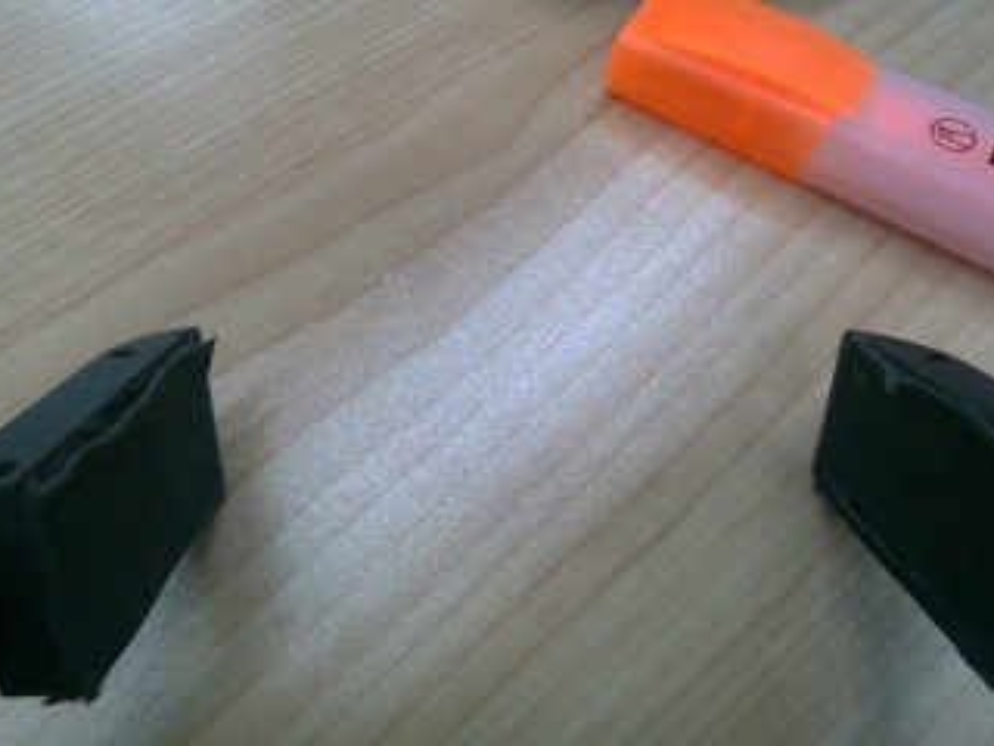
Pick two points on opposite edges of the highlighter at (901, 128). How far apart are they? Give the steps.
Physical span: about 2.2 cm
Edge pixels: (865, 209), (922, 85)
Span in pixels = sqrt((922 - 865)^2 + (209 - 85)^2) = 136 px
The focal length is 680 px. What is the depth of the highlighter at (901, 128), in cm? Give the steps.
Distance from the camera = focal length * physical span / span in pixels = 680 * 2.2 / 136 = 11.0 cm
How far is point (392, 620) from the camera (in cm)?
9.0
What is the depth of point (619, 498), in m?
0.10
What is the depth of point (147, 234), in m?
0.11
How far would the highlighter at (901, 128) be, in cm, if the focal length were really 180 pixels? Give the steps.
Distance from the camera = focal length * physical span / span in pixels = 180 * 2.2 / 136 = 2.9 cm
